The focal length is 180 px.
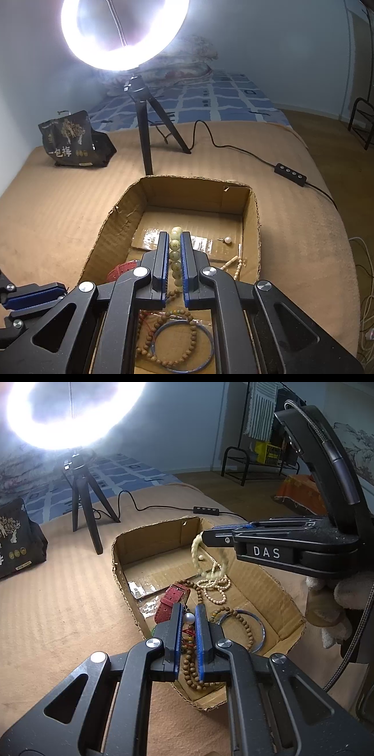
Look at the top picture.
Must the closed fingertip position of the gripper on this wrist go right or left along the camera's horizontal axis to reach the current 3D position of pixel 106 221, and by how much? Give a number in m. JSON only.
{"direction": "left", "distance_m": 0.090}

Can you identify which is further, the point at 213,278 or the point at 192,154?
the point at 192,154

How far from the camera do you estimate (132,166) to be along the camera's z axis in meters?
0.381

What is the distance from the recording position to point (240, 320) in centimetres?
4.7

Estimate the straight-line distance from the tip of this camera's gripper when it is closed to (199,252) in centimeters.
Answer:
3.7

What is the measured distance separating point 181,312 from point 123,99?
3.369 ft

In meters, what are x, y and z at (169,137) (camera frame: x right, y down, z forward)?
(-0.045, -0.130, 0.451)

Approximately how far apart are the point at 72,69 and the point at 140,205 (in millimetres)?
980

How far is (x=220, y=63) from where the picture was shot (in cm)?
117.5

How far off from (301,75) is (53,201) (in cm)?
186.3

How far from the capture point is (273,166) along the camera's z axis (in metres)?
0.331

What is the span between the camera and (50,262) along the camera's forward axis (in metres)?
0.217

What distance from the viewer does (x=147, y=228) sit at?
0.251 m

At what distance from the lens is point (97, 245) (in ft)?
0.583

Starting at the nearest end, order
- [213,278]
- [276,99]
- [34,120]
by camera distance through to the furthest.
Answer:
[213,278] → [34,120] → [276,99]

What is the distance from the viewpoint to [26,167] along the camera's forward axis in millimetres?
471

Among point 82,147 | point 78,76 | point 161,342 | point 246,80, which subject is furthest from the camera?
point 246,80

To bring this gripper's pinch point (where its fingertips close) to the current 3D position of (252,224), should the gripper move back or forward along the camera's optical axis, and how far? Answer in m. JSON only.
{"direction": "forward", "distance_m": 0.063}

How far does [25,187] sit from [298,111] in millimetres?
2003

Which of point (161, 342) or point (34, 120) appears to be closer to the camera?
point (161, 342)

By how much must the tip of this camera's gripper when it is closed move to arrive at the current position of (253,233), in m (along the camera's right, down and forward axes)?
(0.083, 0.012, 0.057)

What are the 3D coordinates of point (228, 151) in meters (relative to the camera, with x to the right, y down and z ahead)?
(0.093, -0.079, 0.384)

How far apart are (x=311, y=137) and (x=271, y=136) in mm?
966

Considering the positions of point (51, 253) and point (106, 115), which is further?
point (106, 115)

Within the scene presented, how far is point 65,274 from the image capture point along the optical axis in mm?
204

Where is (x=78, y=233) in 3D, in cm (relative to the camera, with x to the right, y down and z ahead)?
(-18.9, 8.1, 26.2)

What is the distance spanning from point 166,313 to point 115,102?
1013 millimetres
